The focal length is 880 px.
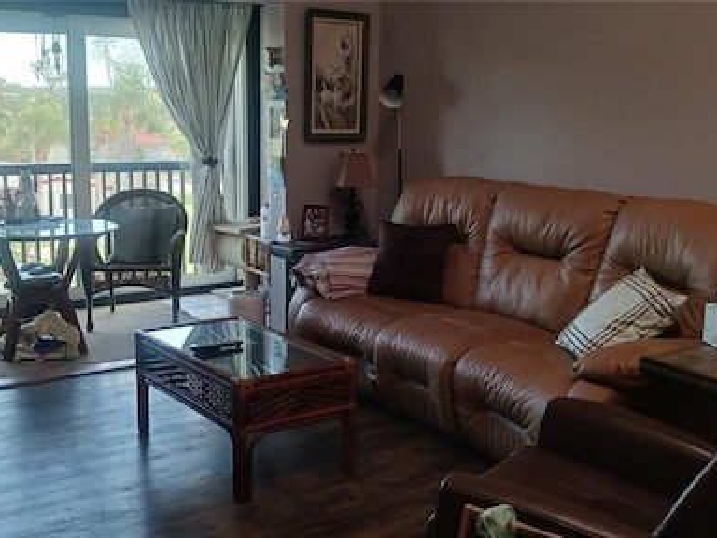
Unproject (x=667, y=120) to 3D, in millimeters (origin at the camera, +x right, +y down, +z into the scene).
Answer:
(1294, -622, 3670)

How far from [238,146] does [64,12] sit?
144cm

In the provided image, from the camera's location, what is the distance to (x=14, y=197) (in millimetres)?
5114

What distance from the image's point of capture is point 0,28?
5.51 m

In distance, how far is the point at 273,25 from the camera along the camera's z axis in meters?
5.69

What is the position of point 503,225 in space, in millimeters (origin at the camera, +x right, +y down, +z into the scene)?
(663, -201, 4032)

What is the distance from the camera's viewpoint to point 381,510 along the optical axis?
2.97 meters

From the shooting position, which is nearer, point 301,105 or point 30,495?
point 30,495

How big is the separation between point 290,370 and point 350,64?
8.57ft

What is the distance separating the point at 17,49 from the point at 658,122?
3.99 m

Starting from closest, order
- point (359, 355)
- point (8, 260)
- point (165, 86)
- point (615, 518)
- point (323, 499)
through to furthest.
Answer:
point (615, 518), point (323, 499), point (359, 355), point (8, 260), point (165, 86)

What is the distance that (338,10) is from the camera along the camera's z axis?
511 centimetres

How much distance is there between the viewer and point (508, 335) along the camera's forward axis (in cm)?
351

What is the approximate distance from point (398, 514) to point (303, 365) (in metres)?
0.63

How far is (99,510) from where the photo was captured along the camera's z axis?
2939 mm

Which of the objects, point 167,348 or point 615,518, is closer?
point 615,518

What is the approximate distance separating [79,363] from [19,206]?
1065 mm

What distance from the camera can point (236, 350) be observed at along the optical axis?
11.2 feet

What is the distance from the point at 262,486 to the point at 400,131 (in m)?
2.68

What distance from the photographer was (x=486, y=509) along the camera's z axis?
1880 millimetres

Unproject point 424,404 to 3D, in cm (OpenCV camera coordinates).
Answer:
(27, 54, 353)

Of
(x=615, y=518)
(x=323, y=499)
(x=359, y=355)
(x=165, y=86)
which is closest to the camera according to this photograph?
(x=615, y=518)
